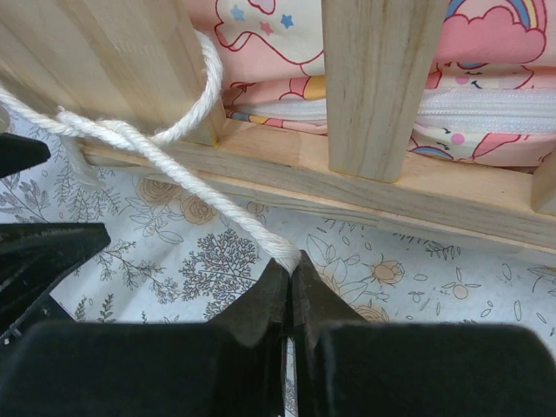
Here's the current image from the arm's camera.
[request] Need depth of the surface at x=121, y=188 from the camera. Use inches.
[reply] 12.0
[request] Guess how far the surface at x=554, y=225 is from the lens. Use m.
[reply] 0.125
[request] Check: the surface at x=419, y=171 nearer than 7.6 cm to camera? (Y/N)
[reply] N
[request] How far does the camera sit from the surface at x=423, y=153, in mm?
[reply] 137
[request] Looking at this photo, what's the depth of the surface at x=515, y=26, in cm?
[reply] 9.7
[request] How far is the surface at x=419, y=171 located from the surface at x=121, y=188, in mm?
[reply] 245
